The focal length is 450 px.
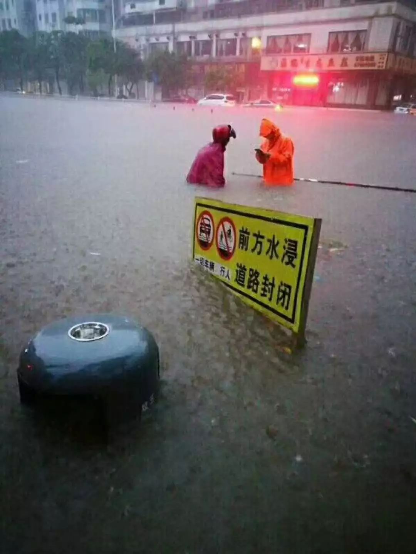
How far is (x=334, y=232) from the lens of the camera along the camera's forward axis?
4199 millimetres

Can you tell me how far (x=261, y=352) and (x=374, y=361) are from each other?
54 cm

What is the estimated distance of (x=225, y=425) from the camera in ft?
5.56

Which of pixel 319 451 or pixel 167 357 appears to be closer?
pixel 319 451

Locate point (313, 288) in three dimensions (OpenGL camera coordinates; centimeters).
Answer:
(69, -7, -292)

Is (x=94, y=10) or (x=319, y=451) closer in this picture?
(x=319, y=451)

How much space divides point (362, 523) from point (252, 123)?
59.6ft

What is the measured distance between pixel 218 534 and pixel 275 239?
133cm

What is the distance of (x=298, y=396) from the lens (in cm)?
187

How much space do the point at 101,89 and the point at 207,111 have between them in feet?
109

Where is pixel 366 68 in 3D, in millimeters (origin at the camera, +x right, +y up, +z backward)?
(12924, 17049, -36562)

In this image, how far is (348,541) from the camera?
1.30m

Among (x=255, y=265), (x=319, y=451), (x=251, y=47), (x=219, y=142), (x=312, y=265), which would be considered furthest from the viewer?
(x=251, y=47)

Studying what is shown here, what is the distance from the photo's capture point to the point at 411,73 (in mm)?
37969

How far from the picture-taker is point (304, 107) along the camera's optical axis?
39.4 m

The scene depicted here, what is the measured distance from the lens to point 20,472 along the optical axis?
1.47 meters

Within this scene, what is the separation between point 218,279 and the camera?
287 cm

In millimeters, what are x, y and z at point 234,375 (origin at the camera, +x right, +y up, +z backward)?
(119, -437, -1987)

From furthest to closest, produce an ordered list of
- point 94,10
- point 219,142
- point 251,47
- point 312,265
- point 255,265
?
point 94,10, point 251,47, point 219,142, point 255,265, point 312,265

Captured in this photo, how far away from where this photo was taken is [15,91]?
204ft

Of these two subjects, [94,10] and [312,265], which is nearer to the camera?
[312,265]

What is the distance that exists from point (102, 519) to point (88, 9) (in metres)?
66.9

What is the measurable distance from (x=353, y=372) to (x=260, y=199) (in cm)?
363
